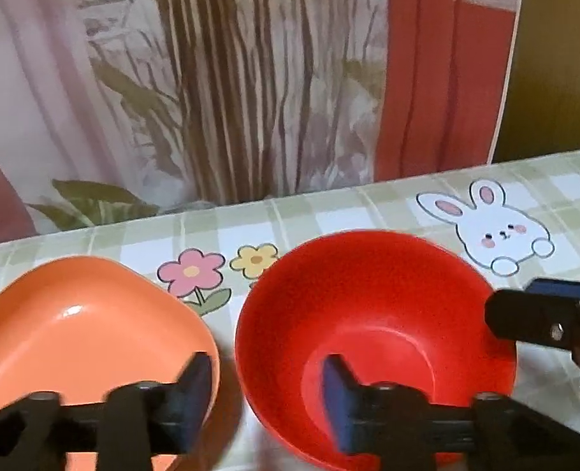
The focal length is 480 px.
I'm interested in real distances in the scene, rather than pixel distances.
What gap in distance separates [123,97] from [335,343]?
0.192m

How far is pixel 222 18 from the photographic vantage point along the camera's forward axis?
253 millimetres

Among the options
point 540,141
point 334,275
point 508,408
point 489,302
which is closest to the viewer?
point 508,408

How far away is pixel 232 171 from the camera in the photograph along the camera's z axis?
13.57 inches

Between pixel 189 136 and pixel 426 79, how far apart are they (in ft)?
0.542

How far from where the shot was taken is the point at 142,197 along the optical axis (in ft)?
1.134

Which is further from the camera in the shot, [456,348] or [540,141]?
[540,141]

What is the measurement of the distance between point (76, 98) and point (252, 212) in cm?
13.6

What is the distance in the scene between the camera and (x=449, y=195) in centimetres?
32.0

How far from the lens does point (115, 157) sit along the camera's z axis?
0.313 meters

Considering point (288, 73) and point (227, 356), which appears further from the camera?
point (288, 73)

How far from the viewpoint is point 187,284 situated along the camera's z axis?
0.265 metres

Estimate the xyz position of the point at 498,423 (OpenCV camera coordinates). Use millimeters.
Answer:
(39, 35, 79)

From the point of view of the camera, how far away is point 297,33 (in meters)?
0.269

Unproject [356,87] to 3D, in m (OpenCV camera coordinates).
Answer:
(0.044, -0.097, 0.305)

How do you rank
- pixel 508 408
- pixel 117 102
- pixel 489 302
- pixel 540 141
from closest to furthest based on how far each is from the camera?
1. pixel 508 408
2. pixel 489 302
3. pixel 117 102
4. pixel 540 141

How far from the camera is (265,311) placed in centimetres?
19.1

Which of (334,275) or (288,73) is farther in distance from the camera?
(288,73)

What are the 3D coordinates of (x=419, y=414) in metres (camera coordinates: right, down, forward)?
(0.026, 0.035, 0.089)

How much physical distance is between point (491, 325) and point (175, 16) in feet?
0.728

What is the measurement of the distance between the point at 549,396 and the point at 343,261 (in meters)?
0.122

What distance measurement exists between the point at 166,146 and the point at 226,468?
213 mm

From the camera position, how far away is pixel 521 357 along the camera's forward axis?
0.217 meters
